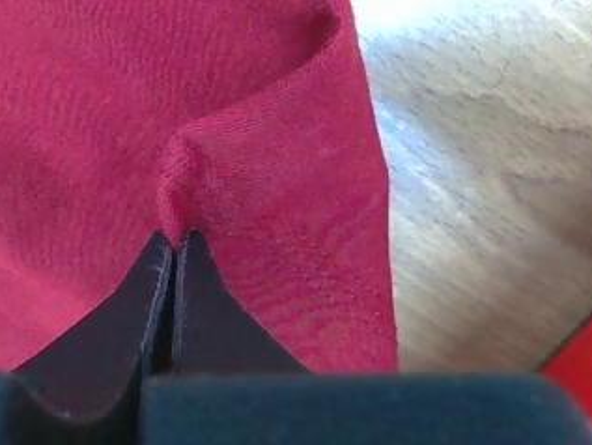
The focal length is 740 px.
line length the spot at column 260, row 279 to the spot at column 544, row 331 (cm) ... 8.1
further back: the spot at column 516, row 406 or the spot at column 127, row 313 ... spot at column 127, row 313
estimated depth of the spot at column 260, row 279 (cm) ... 16.9
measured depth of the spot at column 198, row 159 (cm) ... 15.2
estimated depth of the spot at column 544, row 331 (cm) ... 20.2
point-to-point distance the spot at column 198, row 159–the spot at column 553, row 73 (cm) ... 8.5
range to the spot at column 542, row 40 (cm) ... 16.9
